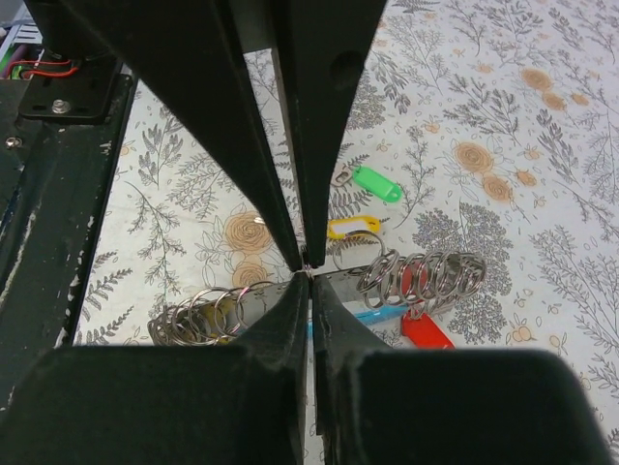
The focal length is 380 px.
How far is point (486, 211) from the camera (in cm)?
34.4
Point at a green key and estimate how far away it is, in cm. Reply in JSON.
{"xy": [372, 181], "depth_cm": 34.1}
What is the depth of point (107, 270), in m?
0.272
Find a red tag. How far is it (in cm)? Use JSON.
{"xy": [422, 331], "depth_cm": 27.1}
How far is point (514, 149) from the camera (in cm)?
39.1
